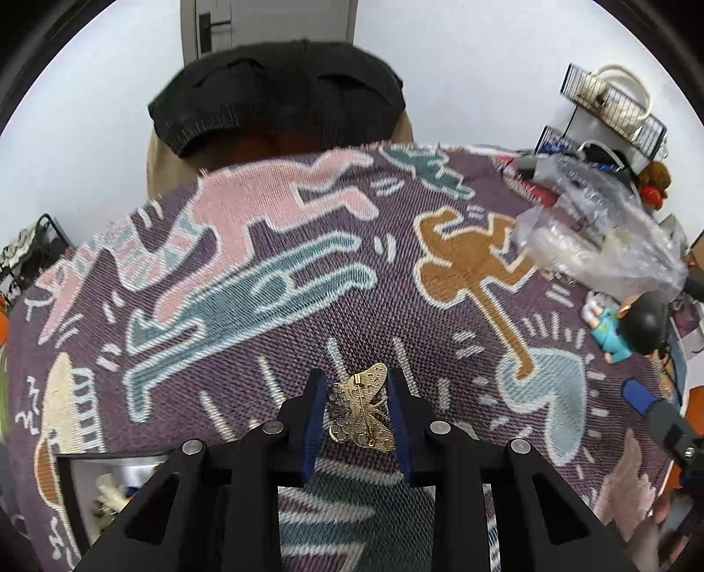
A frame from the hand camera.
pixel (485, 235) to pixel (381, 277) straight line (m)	0.140
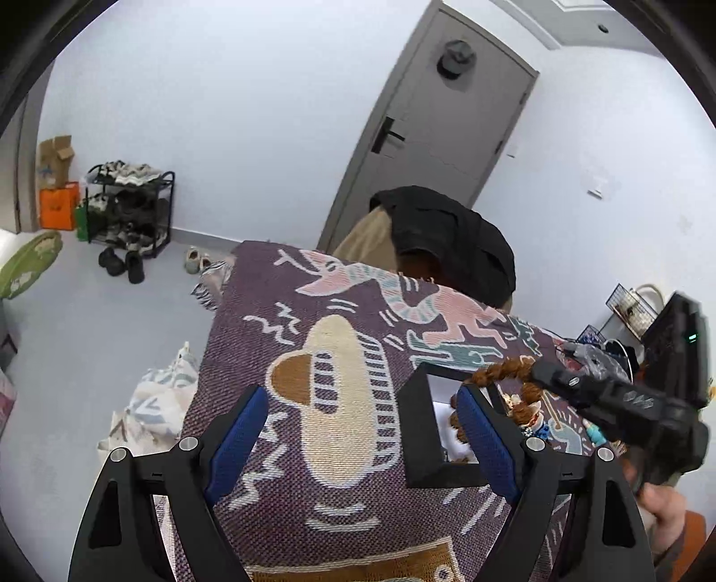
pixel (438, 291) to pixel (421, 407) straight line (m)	0.310
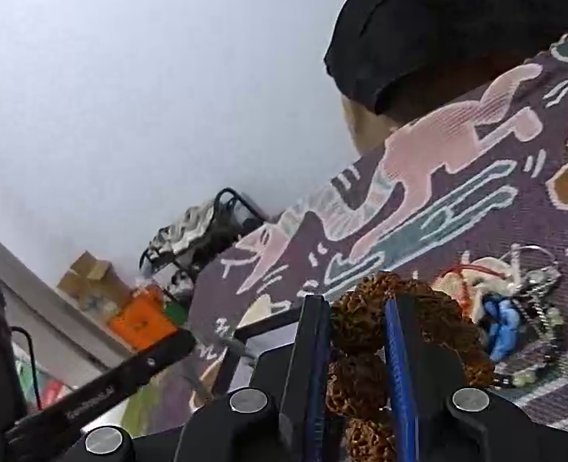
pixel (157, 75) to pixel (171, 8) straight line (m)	0.297
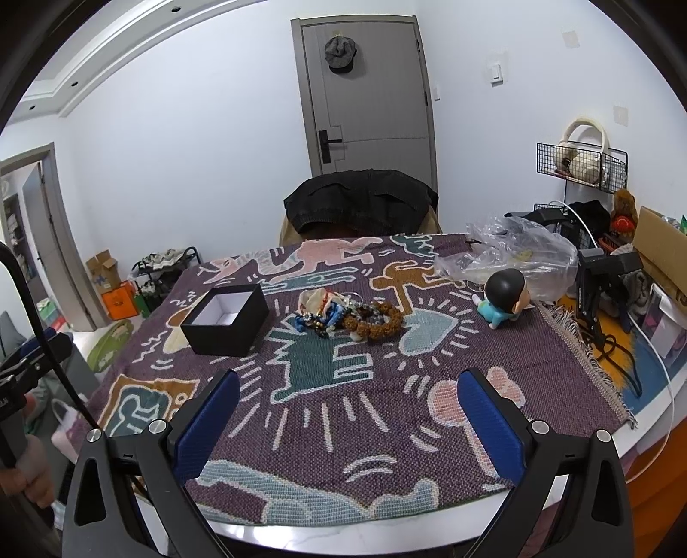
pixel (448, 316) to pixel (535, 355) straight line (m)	0.151
